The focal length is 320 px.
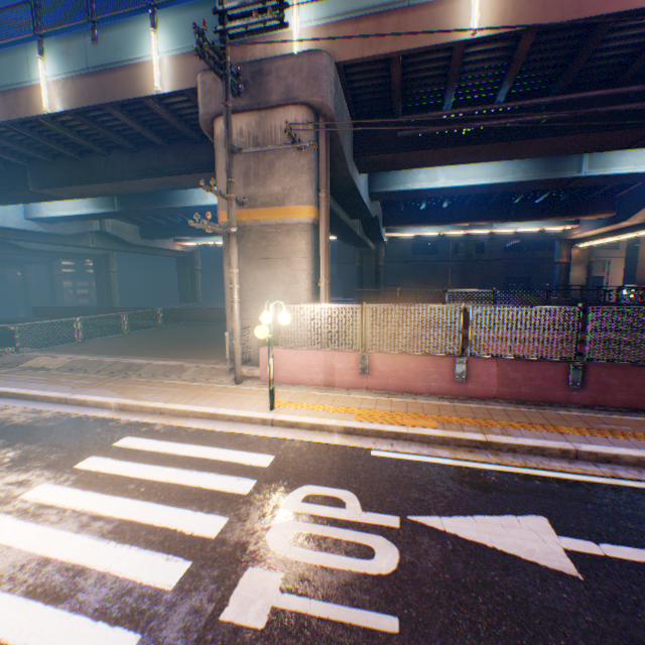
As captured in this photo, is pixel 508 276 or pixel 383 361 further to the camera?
pixel 508 276

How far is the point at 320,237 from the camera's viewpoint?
33.3 ft

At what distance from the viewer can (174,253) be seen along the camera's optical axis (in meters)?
42.9

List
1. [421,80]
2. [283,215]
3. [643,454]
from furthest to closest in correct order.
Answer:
1. [421,80]
2. [283,215]
3. [643,454]

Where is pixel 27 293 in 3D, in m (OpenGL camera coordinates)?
(-67.18, 6.55, -73.50)

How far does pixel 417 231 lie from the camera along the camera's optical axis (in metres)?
33.5

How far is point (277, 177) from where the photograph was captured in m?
9.75

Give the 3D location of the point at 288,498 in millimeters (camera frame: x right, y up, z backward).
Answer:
(-479, -2494, -4574)

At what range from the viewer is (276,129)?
958cm

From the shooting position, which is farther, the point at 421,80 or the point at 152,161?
the point at 152,161

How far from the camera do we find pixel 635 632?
2801 mm

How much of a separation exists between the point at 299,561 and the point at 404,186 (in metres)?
18.2

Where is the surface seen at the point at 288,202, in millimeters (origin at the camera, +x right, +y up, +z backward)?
(-1022, 3644, -9758)

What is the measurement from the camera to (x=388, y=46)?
9258 millimetres

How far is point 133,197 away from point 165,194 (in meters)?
2.61

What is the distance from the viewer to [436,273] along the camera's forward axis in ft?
158

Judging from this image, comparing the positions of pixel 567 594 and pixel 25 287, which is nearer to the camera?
pixel 567 594

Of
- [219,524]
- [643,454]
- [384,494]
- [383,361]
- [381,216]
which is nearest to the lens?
[219,524]

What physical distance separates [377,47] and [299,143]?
446 cm

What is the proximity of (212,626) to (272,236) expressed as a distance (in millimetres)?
9021

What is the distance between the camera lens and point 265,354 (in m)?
8.98

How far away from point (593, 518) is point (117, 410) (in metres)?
9.14

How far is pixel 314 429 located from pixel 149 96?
41.4ft
